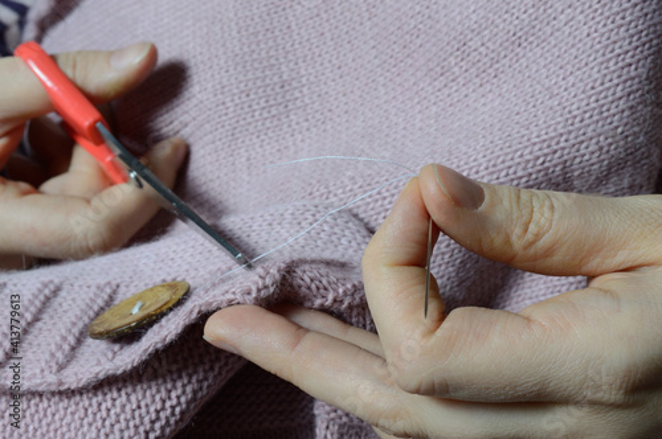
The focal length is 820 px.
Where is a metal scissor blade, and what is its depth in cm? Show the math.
Location: (167, 196)
Opposite edges: (97, 128), (250, 267)
Span in the image = √((250 - 97)² + (267 - 128)²) = 207 px
Actual span ≈ 6.4 cm
Distance = focal length · actual span / span in the image = 820 · 6.4 / 207 = 25.4 cm
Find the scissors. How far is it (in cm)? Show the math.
Location: (110, 144)
Opposite edges: (17, 49), (250, 266)
Span in the image = √((250 - 17)² + (266 - 49)²) = 318 px
Actual span ≈ 10.7 cm
Distance = focal length · actual span / span in the image = 820 · 10.7 / 318 = 27.6 cm
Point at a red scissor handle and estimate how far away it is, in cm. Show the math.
Location: (72, 109)
Opposite edges: (25, 42), (123, 181)
Span in the image = √((123 - 25)² + (181 - 42)²) = 170 px
Actual span ≈ 5.8 cm
Distance = focal length · actual span / span in the image = 820 · 5.8 / 170 = 28.0 cm
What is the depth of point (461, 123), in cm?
26.6
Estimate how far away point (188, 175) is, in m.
0.298
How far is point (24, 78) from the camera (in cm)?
27.8
